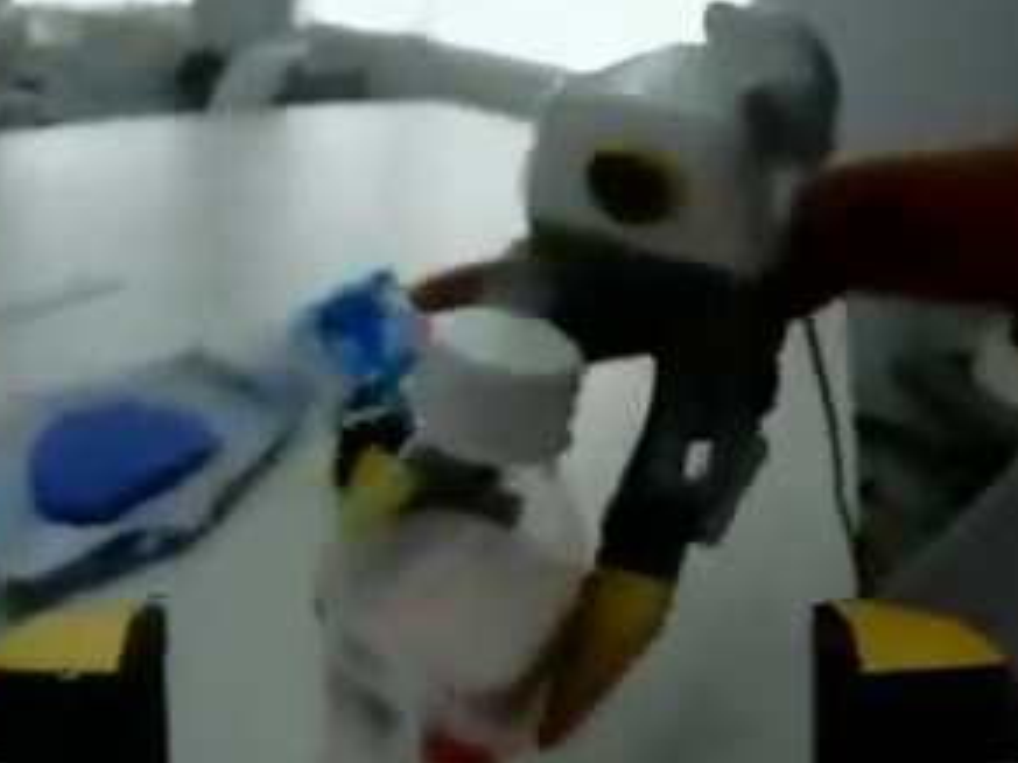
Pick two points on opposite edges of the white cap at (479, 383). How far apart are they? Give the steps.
Real size ≈ 3.0 cm
Opposite edges: (416, 371), (574, 403)
Apparent size = √((574 − 416)² + (403 − 371)²) = 161 px
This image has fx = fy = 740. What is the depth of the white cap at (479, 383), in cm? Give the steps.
Depth = focal length × real size / apparent size = 740 × 3.0 / 161 = 13.8 cm
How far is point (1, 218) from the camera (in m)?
0.632
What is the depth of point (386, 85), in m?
2.788
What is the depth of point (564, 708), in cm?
15.6
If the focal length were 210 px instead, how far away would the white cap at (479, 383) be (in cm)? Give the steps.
Depth = focal length × real size / apparent size = 210 × 3.0 / 161 = 3.9 cm
